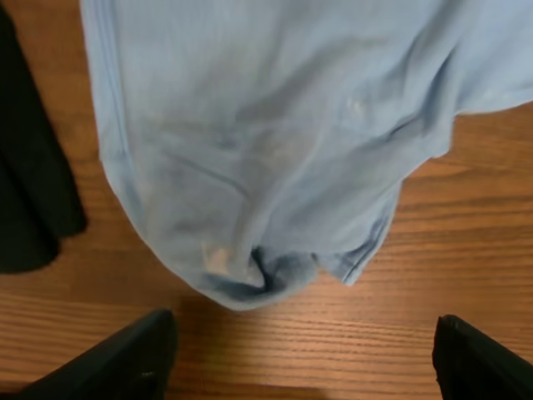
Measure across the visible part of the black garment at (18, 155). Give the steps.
Real span ≈ 13.1 cm
Endpoints: (18, 45), (18, 271)
Span in pixels = 271 - 45 = 226 px
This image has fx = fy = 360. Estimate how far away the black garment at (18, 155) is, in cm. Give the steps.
Depth = focal length · real span / span in pixels = 360 · 13.1 / 226 = 20.9 cm
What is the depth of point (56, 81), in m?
0.20
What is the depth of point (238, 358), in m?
0.27
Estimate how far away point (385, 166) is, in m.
0.21
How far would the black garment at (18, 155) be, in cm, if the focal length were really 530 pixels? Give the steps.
Depth = focal length · real span / span in pixels = 530 · 13.1 / 226 = 30.7 cm
